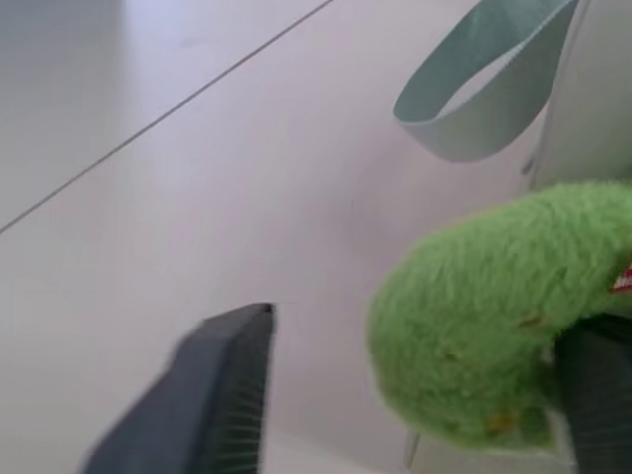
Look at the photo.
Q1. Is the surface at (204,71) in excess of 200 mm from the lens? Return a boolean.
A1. true

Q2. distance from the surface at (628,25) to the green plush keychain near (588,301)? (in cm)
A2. ~4.7 cm

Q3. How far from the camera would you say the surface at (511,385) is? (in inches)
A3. ~3.5 in

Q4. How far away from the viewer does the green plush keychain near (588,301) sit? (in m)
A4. ~0.081 m

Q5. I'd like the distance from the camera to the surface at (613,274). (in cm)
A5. ~7.8 cm

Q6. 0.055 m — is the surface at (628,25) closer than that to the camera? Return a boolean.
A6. false

